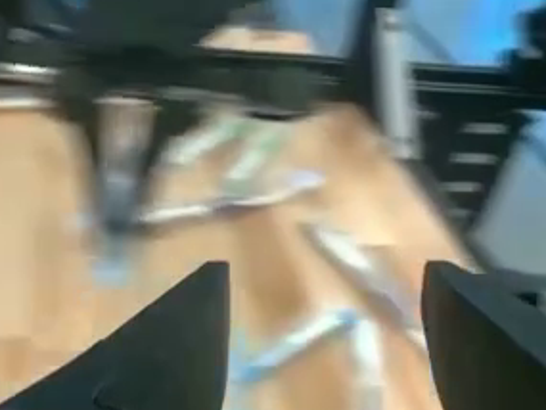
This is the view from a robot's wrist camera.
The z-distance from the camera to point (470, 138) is 73.7 cm.
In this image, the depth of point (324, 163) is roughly 56.3 cm.
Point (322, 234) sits 46.9 cm from the camera.
